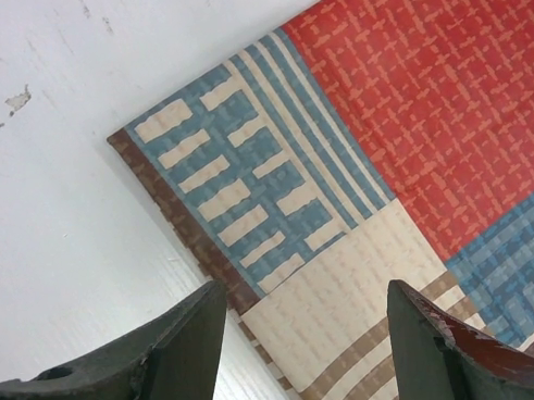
Prompt: Is the placemat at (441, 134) leftward or rightward of the gripper?
Response: Right

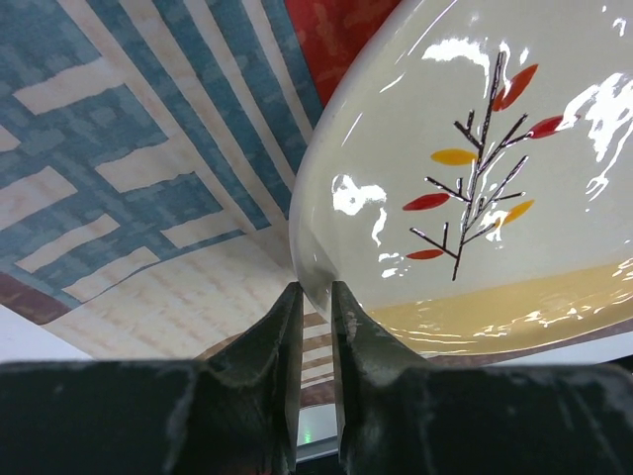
Prompt: Is the plate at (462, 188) leftward or rightward of the gripper?
Response: Right

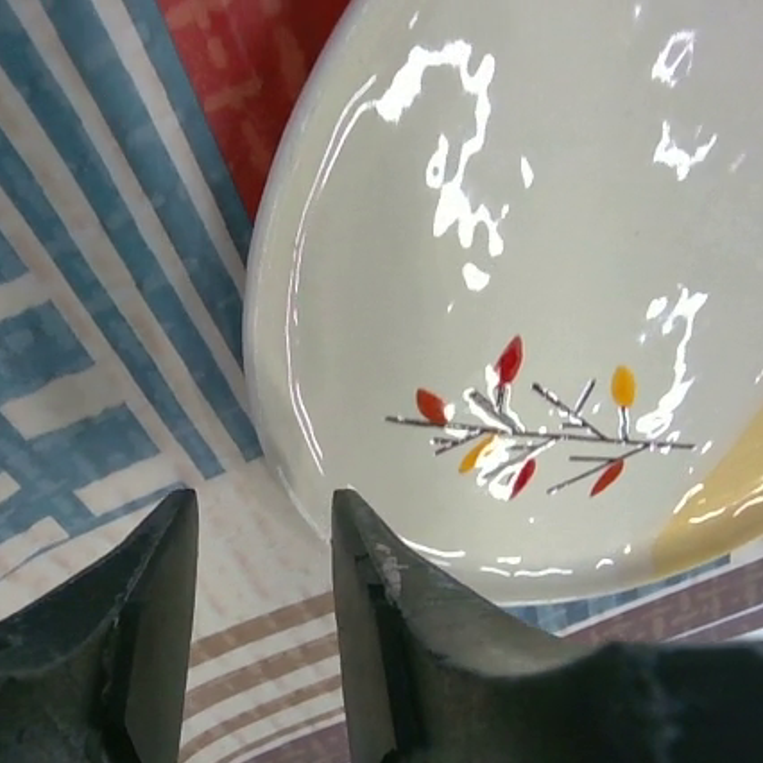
Prompt: Is the plate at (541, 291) leftward or rightward of the gripper?
Response: Right

